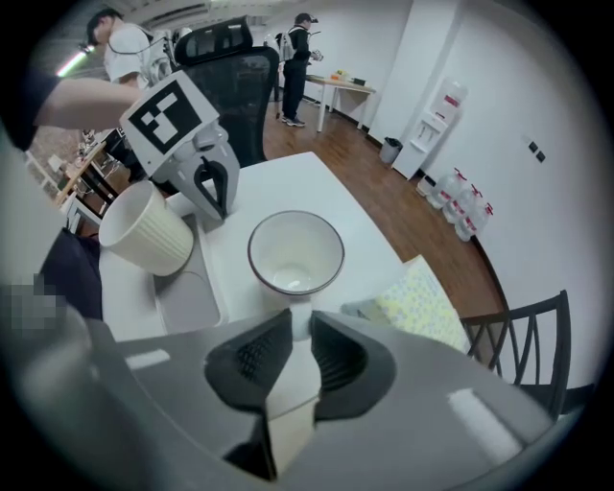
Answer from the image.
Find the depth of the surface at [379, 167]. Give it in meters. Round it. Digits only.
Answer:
1.54
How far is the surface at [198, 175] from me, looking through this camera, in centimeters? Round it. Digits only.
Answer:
15
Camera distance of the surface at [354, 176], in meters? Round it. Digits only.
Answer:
1.40
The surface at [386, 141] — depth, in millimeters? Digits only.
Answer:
1413
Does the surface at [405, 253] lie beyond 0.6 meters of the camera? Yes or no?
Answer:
yes
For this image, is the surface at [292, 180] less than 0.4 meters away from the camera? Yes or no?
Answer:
yes
